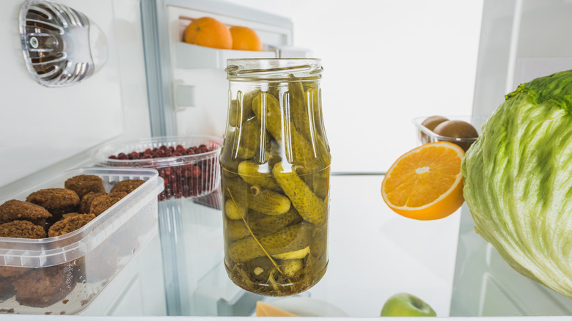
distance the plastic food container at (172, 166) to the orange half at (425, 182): 24.7 cm
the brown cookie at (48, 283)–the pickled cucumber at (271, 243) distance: 13.9 cm
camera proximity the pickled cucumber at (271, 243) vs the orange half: The pickled cucumber
